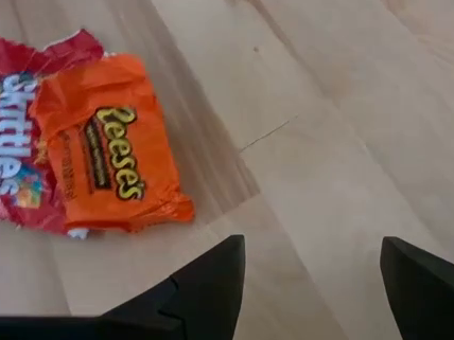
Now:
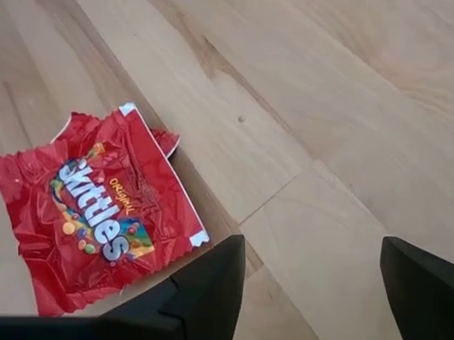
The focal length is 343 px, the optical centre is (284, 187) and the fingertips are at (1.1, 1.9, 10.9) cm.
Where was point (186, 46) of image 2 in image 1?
out of view
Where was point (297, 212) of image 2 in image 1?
[301, 146]
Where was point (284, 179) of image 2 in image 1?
[292, 113]
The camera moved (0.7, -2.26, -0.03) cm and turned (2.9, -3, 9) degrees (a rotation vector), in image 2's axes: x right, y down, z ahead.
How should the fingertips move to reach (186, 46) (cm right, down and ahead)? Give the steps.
Same point in image 1: out of view, so can't triangulate
Depth by eye: about 19.0 cm
Right of the camera = (x - centre x) * depth / focal length = (186 - 284) * 19.0 / 343 = -5.4 cm
Down from the camera = (y - centre y) * depth / focal length = (46 - 187) * 19.0 / 343 = -7.8 cm
Offset = (right, down, depth) - fingertips = (-5.4, -7.8, 19.0) - (1.1, 1.9, 10.9) = (-6.5, -9.7, 8.1) cm
If I closed now, would that point be between the fingertips? no
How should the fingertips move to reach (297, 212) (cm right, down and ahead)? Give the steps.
Same point in image 1: (301, 146)
Lens distortion: small
Without the rotation = (301, 146) rotated by (-2.9, 3, -9) degrees = (314, 160)
Disparity in y = 160 - 212 = -52 px
Pixels from centre = 160 - 187 = -27 px
Depth = (focal length * move down - pixels from centre * move ahead) / disparity = (343 * (-2.26) - (-27) * (-0.03)) / (-52) = (-775.18 - 0.81) / (-52) = -775.99 / (-52) = 14.9 cm
Right of the camera = (x - centre x) * depth / focal length = (297 - 284) * 14.9 / 343 = 0.6 cm
Down from the camera = (y - centre y) * depth / focal length = (212 - 187) * 14.9 / 343 = 1.1 cm
Offset = (right, down, depth) - fingertips = (0.6, 1.1, 14.9) - (1.1, 1.9, 10.9) = (-0.5, -0.8, 4.0) cm
If I closed now, would that point be between the fingertips? no
